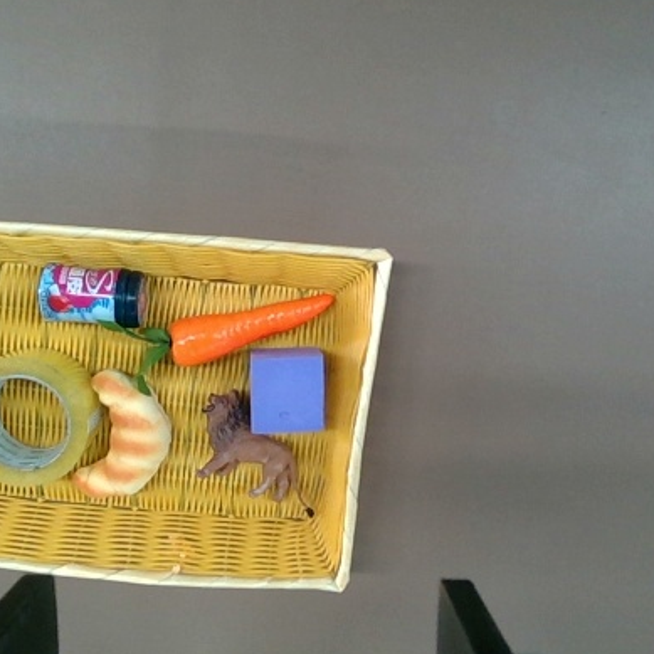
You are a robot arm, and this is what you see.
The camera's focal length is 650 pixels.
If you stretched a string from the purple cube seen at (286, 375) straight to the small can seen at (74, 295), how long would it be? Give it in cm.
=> 18.0 cm
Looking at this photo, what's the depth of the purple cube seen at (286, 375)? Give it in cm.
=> 52.5 cm
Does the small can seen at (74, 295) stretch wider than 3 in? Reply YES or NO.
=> NO
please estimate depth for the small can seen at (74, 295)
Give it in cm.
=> 51.6 cm
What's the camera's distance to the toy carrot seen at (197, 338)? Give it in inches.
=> 21.3 in
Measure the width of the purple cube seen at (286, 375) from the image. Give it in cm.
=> 5.8 cm
